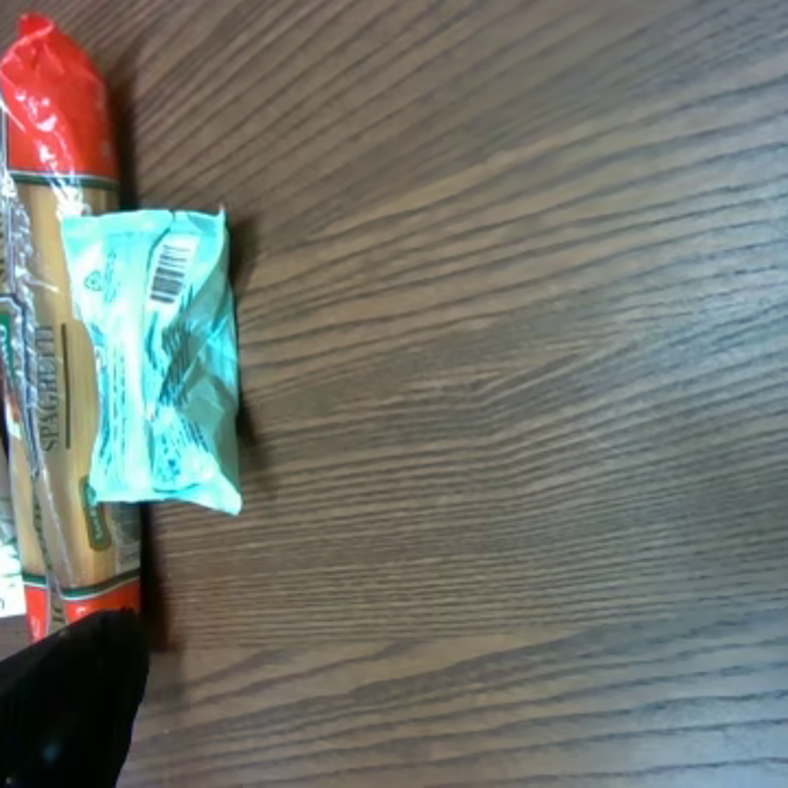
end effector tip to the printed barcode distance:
242 mm
